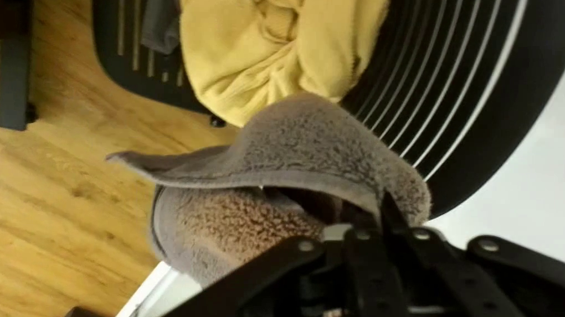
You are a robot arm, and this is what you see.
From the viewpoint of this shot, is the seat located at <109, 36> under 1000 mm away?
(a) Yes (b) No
a
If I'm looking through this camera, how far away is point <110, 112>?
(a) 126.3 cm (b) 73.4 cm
a
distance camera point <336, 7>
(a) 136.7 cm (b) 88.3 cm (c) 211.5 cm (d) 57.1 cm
d
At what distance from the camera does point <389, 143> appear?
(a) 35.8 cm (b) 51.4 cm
b
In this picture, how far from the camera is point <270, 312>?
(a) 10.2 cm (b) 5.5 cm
a
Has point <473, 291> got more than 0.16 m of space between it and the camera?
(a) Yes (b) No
b
